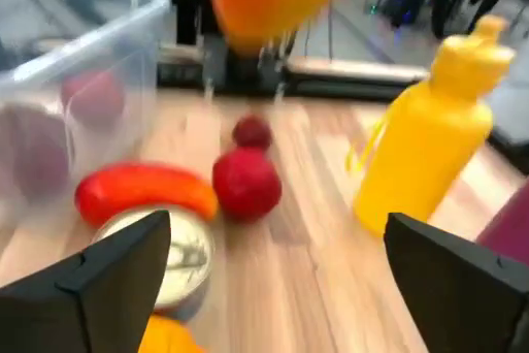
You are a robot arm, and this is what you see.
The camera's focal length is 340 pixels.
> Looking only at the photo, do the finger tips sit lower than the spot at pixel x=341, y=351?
no
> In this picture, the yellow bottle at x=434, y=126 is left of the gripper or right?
right
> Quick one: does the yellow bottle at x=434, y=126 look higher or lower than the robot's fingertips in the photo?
higher
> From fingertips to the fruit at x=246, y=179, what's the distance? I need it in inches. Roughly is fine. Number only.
7
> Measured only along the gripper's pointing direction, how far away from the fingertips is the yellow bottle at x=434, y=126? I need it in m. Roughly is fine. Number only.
0.15
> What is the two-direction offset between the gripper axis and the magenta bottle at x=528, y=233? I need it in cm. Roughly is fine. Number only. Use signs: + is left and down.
(-21, 8)
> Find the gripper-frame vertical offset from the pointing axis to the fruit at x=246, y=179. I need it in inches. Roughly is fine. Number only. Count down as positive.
2
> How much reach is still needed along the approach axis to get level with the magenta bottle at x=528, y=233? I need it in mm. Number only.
132
